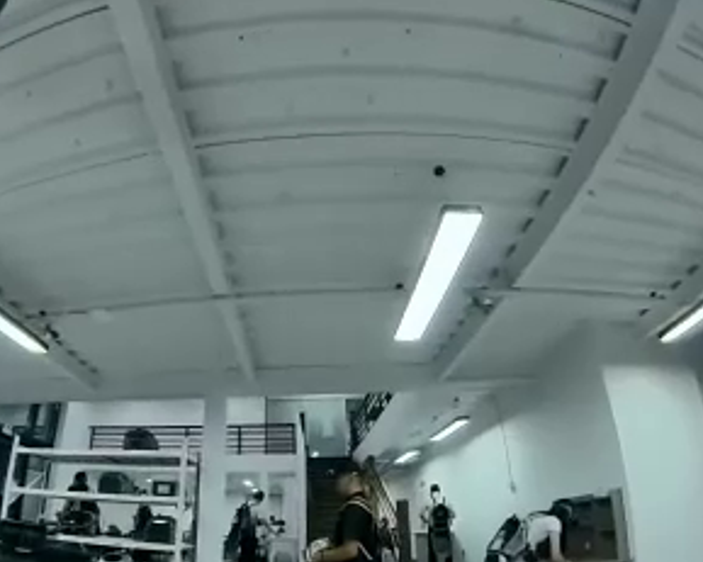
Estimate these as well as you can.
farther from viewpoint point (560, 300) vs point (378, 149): point (560, 300)
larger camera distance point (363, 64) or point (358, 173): point (358, 173)
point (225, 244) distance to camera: 2.4 m
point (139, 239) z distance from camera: 2.2 m
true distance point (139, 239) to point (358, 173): 1.4 m
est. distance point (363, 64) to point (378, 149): 0.5 m
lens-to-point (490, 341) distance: 3.8 m
